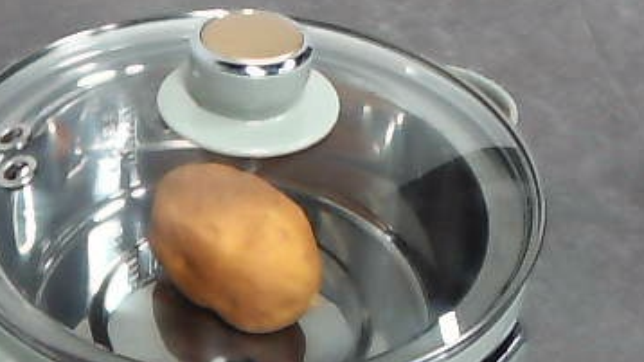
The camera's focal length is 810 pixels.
Could you tell me whether the potato located at <231, 240> would fit into a gap 38 mm wide? Answer: no
Can you tell how far the lid is from the camera, in mm? Leave out the unit. Answer: 394
